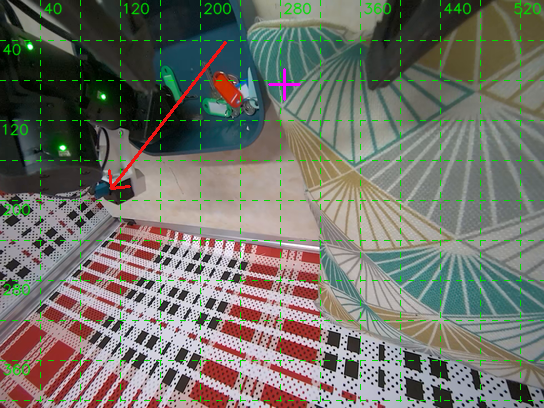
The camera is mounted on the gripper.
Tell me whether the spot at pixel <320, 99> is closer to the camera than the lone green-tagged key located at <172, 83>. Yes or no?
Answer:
Yes
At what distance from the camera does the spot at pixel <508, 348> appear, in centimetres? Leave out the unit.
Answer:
18.5
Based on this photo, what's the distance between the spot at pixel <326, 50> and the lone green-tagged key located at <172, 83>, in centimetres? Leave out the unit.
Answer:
25.5
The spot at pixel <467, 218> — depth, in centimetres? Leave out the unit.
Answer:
14.2
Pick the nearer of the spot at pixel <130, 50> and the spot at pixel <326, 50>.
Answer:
spot at pixel <130, 50>
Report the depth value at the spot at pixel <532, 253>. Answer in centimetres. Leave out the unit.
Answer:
13.6
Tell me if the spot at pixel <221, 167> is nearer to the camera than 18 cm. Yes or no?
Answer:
No
